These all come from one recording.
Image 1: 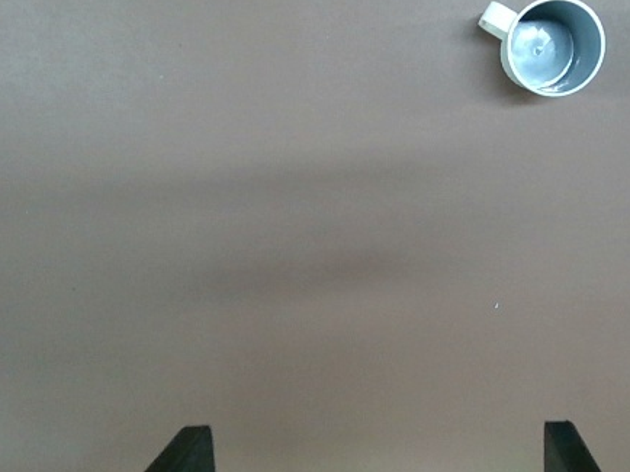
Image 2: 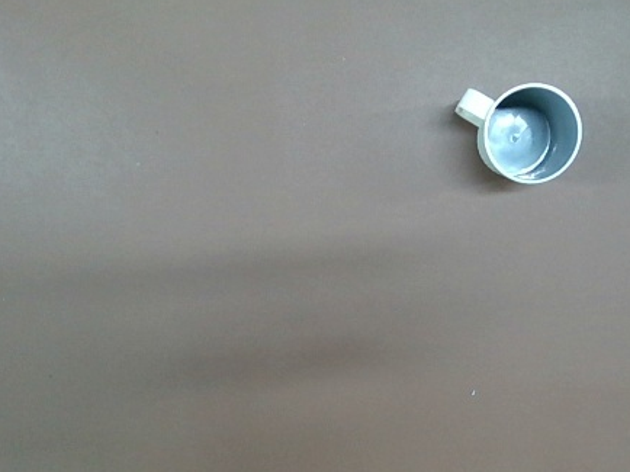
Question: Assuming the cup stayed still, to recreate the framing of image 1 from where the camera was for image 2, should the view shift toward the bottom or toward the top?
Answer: Toward the bottom.

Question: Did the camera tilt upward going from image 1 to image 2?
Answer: Yes.

